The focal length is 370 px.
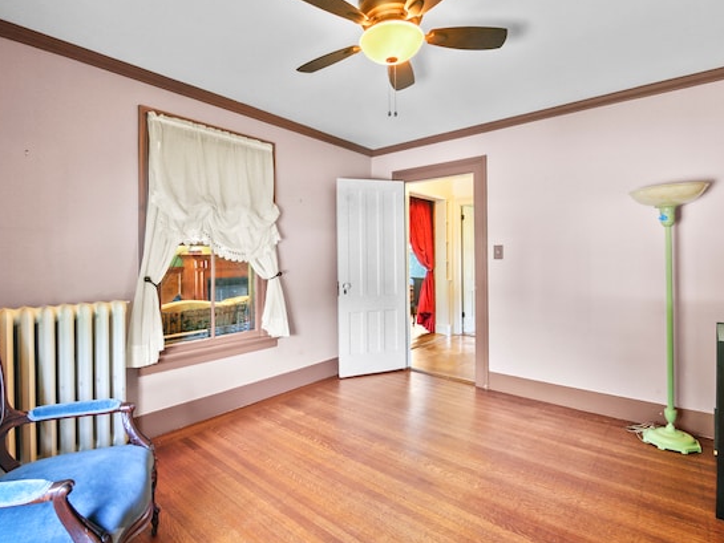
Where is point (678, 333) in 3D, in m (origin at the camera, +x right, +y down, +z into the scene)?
(2.31, 0.45, 2.88)

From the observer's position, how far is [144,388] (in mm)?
2540

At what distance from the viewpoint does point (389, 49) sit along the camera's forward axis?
1.84 metres

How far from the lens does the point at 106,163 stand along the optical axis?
2352 mm

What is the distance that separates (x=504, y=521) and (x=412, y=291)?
5114mm

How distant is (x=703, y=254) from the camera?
2773 mm

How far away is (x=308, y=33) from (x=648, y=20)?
6.19ft

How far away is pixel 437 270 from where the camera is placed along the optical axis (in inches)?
249

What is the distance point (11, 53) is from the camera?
77.6 inches

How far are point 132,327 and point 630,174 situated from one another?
385cm

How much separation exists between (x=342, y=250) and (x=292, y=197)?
30.7 inches

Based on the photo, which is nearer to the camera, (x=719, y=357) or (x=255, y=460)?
(x=719, y=357)

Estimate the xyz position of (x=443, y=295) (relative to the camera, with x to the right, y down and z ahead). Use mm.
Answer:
(1333, 392, 6322)

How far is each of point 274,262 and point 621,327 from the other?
9.54 feet

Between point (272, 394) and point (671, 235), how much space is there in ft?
11.2

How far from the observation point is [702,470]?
92.2 inches

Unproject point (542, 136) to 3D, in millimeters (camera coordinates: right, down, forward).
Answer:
(1595, -1208, 3395)

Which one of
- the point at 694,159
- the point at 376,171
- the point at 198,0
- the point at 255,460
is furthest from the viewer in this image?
the point at 376,171

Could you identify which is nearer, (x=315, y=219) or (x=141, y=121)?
(x=141, y=121)

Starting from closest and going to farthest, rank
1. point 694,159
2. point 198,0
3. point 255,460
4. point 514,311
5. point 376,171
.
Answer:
point 198,0 → point 255,460 → point 694,159 → point 514,311 → point 376,171

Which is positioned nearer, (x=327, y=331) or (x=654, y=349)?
(x=654, y=349)

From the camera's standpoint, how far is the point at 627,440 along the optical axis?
2.74 m

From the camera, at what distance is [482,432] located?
2.83m
